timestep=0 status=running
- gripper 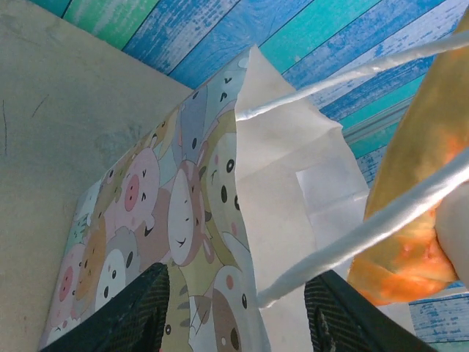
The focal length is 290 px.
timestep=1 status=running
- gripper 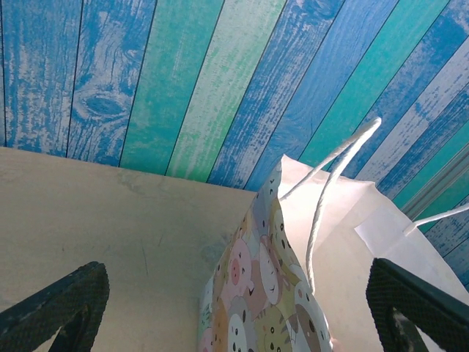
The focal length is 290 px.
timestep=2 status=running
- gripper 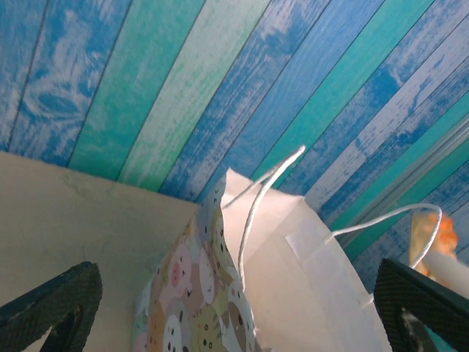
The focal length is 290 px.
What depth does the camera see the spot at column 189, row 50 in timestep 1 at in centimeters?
47.6 cm
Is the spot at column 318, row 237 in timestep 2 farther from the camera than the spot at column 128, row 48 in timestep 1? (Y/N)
N
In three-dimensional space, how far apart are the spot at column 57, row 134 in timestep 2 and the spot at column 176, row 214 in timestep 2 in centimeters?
27.2 cm
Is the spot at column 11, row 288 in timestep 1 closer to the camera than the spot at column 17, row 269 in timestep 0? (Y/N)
N
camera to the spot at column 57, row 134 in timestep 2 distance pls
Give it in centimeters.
51.2 cm
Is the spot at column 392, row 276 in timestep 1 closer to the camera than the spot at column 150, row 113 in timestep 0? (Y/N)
Y
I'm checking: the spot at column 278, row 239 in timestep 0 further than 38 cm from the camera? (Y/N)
N
